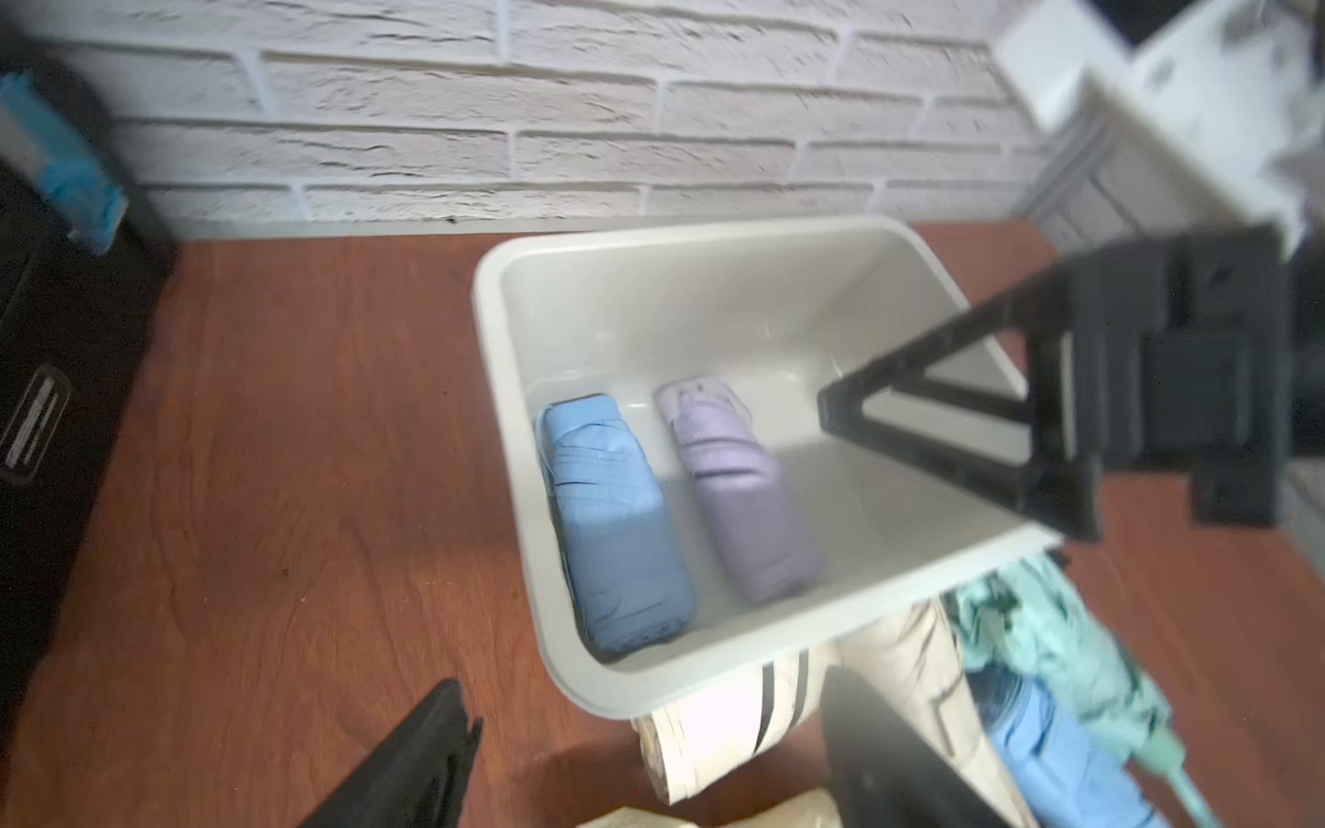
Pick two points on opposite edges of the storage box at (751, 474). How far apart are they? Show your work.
Real size ≈ 21.8 cm
Endpoints: (655, 229), (817, 642)
Size in the image = √((817 − 655)² + (642 − 229)²) = 444 px
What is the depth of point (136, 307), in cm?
32.1
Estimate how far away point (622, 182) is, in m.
0.485
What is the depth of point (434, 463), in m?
0.331
